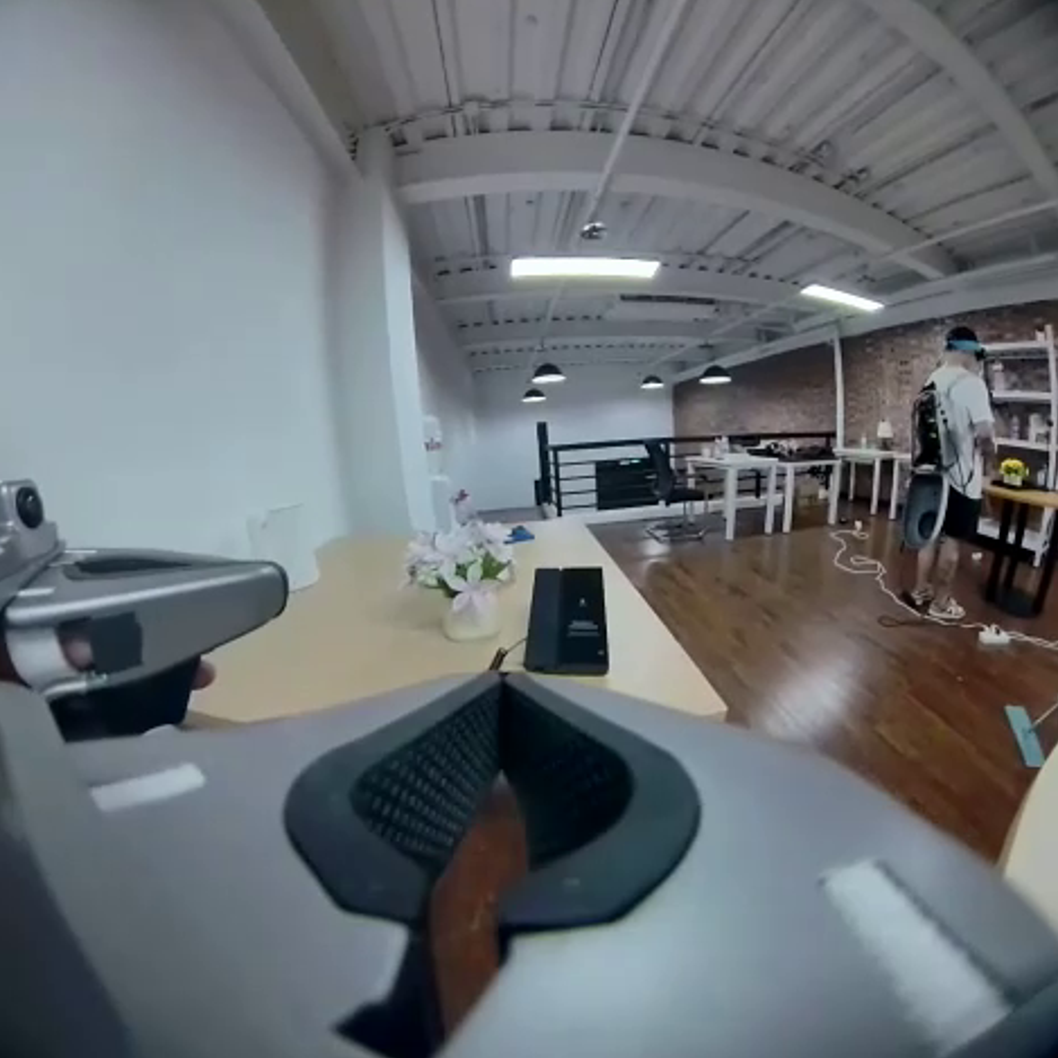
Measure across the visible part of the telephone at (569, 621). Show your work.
Real size ≈ 11.4 cm
Opposite edges: (529, 621), (605, 621)
Apparent size = 605 − 529 = 76 px
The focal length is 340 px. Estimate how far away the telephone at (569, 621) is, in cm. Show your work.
Depth = focal length × real size ÷ apparent size = 340 × 11.4 ÷ 76 = 51.0 cm
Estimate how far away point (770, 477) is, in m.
2.800
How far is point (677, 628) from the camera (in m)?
1.694
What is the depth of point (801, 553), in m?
2.340
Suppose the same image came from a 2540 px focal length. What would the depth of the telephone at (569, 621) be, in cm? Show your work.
Depth = focal length × real size ÷ apparent size = 2540 × 11.4 ÷ 76 = 381.0 cm
